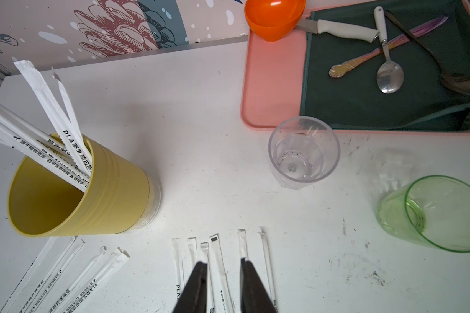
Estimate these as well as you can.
When the spoon near (389,77) is dragged toward the photo's centre, which side of it trails, right or left? Format: JSON Answer: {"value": "right"}
Would cropping away the right half of this picture keep the spoon near (389,77) in view? Format: JSON Answer: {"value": "no"}
